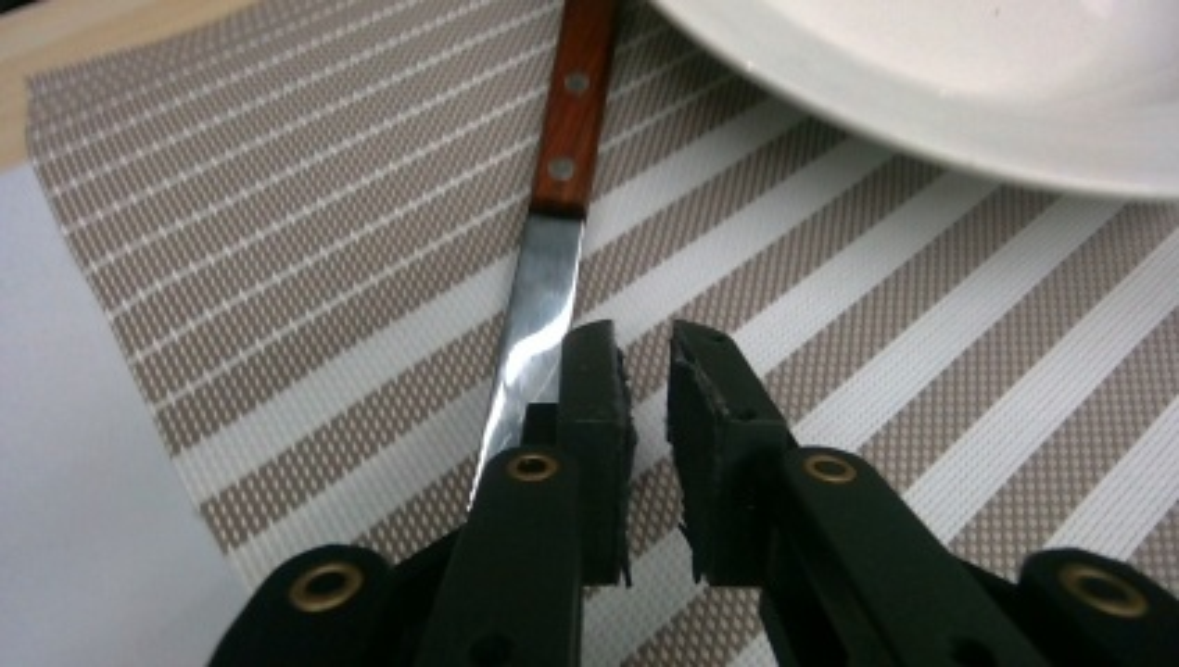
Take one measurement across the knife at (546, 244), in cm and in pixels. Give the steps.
Physical size ≈ 1.3 cm
Edges: (521, 240), (578, 250)
Size in the image = √((578 − 521)² + (250 − 240)²) = 58 px
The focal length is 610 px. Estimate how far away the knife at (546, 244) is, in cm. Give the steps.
Distance from the camera = focal length × physical size ÷ size in the image = 610 × 1.3 ÷ 58 = 13.7 cm
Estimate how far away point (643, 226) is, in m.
0.141
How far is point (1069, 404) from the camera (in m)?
0.126
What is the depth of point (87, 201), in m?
0.139
